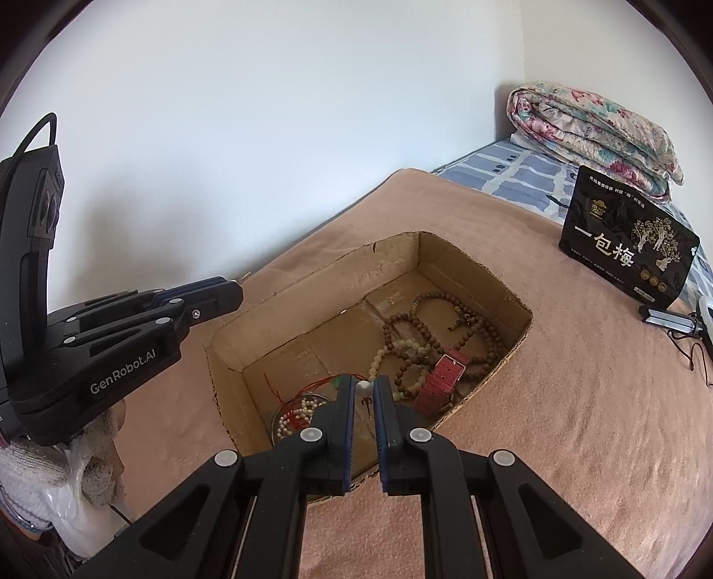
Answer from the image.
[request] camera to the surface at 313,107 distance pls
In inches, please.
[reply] Roughly 12.4 in.
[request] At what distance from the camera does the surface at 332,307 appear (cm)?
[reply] Around 29.1 cm.
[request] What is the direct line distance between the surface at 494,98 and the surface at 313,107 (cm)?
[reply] Looks like 79.8 cm.
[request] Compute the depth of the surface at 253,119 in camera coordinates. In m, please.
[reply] It's 0.267 m away.
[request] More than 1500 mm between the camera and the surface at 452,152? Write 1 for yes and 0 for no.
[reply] 0
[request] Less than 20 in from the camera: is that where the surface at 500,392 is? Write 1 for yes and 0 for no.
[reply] 1
